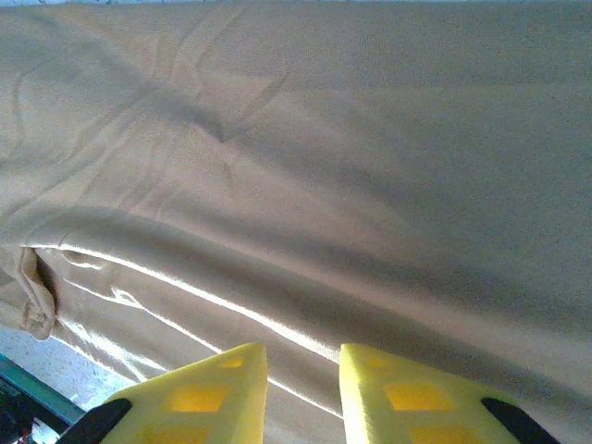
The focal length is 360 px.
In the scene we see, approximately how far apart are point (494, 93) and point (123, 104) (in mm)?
127

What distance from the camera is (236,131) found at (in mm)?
120

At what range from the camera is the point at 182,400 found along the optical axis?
0.071 meters

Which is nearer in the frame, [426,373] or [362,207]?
[426,373]

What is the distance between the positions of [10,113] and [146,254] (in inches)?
3.95

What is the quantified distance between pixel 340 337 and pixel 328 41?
0.101 m

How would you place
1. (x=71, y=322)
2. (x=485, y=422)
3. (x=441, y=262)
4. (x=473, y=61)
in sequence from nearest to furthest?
1. (x=485, y=422)
2. (x=473, y=61)
3. (x=441, y=262)
4. (x=71, y=322)

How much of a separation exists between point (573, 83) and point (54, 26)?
17.2cm

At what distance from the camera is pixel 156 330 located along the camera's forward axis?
200 mm

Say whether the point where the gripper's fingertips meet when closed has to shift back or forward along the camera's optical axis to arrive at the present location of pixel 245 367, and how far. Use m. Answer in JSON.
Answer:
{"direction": "back", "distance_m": 0.018}

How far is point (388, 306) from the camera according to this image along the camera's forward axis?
12.2cm

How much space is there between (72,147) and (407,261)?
0.154 metres

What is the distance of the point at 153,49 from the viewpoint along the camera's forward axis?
0.122m

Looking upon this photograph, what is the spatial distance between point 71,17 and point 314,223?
118 millimetres

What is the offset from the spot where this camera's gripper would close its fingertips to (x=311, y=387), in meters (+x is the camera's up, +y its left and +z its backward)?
(-0.036, -0.005, -0.066)

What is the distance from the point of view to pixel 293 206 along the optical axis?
0.401 feet

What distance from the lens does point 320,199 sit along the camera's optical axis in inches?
4.58

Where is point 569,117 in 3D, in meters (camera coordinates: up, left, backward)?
(0.024, -0.060, -0.079)

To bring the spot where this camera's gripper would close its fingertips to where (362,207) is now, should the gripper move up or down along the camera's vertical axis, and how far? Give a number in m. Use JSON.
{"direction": "up", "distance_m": 0.040}

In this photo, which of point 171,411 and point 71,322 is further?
point 71,322

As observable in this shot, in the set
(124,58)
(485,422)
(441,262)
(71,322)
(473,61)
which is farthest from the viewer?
(71,322)

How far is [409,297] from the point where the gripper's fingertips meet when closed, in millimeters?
43

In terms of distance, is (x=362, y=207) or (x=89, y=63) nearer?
(x=362, y=207)

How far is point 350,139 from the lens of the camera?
4.08 inches

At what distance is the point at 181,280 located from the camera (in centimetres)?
16.0

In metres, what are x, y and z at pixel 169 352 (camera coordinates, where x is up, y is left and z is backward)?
(-0.072, 0.072, -0.203)

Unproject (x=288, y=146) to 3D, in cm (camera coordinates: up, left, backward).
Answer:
(2.5, 0.3, -11.4)
